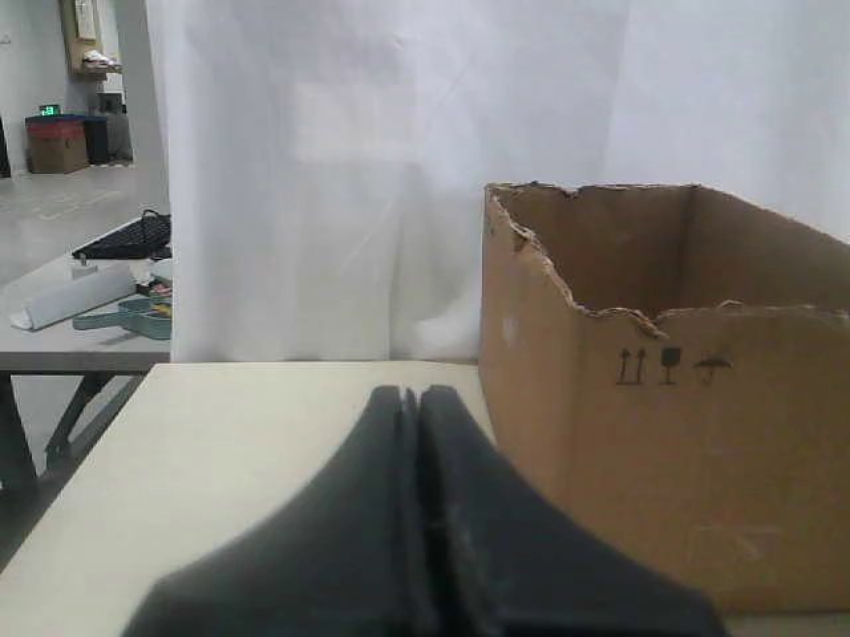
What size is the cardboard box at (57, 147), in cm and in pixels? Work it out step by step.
Actual size: about 37.0 cm
Endpoints: (54, 121), (61, 173)
Apparent size = sqrt((61 - 54)^2 + (173 - 121)^2) = 52 px
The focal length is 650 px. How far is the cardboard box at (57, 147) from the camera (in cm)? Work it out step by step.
Depth = focal length * actual size / apparent size = 650 * 37.0 / 52 = 462.5 cm
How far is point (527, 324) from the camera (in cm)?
42.2
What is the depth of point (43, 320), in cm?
92.1
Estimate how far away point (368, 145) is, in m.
0.622
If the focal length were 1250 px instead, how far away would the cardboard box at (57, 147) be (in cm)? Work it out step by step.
Depth = focal length * actual size / apparent size = 1250 * 37.0 / 52 = 889.4 cm
